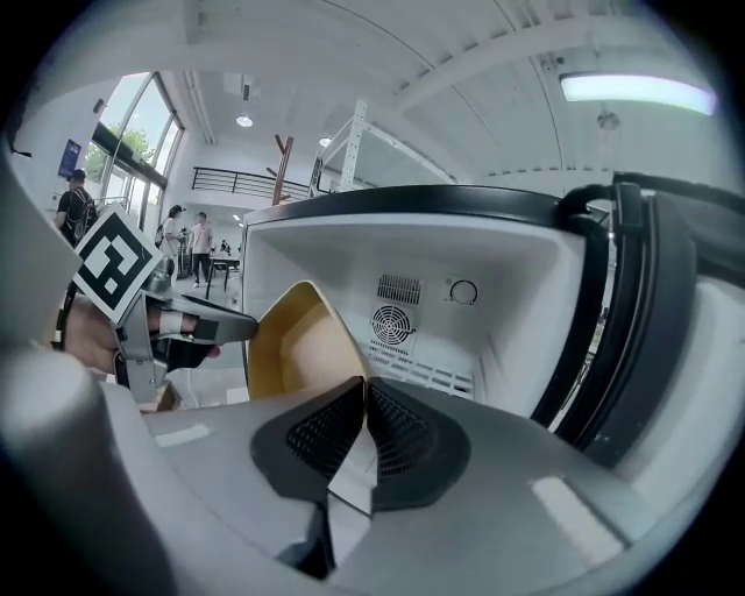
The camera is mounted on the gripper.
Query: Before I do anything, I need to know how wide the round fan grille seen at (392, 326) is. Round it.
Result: It measures about 8 cm.
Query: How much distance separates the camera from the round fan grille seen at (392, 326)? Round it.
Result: Estimated at 34 cm.
